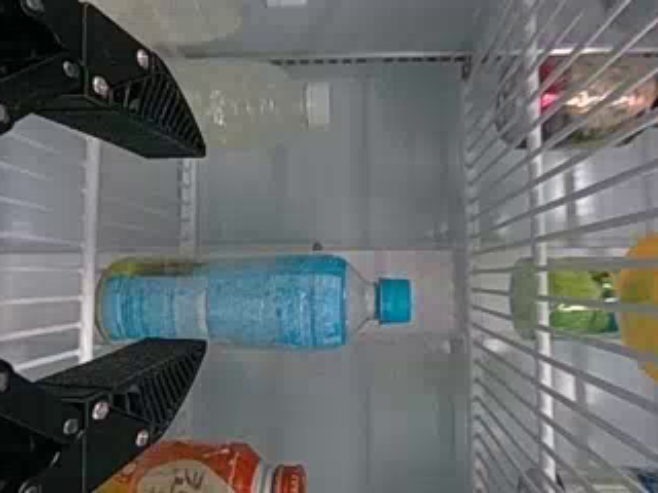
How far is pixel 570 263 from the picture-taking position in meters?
0.212

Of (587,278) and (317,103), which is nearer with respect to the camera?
(587,278)

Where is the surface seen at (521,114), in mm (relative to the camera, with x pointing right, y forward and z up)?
(124, 280, 86)

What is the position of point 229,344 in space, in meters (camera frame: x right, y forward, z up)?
(-0.064, 0.293, -0.063)

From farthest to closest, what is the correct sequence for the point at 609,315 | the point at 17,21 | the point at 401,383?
the point at 401,383
the point at 609,315
the point at 17,21

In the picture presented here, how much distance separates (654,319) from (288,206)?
0.358 metres

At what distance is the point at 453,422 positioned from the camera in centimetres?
44.6

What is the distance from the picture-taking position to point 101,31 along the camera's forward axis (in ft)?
0.419

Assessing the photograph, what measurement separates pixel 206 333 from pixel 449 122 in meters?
0.326

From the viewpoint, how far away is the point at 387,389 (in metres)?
0.454

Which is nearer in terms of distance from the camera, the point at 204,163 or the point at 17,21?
the point at 17,21

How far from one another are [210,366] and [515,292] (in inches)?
12.22

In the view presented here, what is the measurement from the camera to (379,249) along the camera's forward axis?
457 mm

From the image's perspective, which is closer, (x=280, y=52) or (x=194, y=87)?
(x=194, y=87)

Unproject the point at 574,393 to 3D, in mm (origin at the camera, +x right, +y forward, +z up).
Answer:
(250, 438, -150)

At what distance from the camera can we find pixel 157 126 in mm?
159

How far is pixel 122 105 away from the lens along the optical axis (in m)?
0.141

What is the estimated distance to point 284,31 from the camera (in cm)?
40.1

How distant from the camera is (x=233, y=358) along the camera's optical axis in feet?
1.522

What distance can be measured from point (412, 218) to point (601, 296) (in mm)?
224

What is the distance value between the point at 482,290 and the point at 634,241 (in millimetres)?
197

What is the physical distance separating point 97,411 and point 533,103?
10.69 inches

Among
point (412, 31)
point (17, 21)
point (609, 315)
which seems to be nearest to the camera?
point (17, 21)
